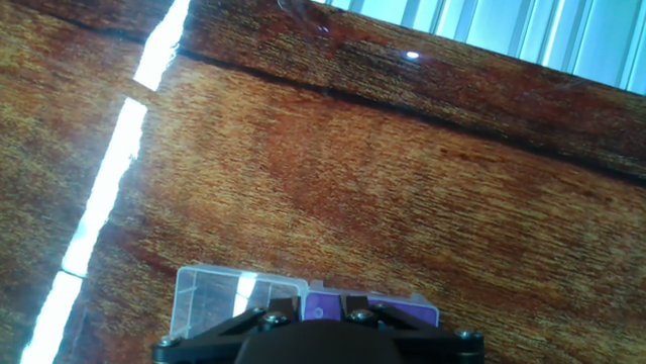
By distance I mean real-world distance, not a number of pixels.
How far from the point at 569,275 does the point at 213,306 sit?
25.1cm

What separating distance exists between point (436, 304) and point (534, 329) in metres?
0.07

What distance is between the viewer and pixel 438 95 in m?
0.33

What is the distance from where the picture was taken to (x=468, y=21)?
0.33 metres

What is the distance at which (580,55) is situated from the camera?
0.33 meters

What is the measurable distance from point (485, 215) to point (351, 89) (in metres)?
0.13

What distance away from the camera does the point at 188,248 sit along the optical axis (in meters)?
0.33

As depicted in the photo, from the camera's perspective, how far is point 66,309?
33.0 cm

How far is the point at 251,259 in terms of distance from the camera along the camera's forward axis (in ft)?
1.07

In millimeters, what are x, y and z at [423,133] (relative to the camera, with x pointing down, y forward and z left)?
(-32, 329, -70)

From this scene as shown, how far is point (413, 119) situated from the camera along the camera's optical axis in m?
0.33

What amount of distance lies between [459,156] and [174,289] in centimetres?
22.6

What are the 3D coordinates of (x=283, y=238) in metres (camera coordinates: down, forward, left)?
(0.043, 0.328, 0.031)

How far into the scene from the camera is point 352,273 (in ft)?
1.07

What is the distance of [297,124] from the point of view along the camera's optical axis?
33.2 centimetres

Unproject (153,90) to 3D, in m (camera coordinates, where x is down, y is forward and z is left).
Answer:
(-0.064, 0.337, 0.127)

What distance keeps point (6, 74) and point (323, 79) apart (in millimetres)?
238
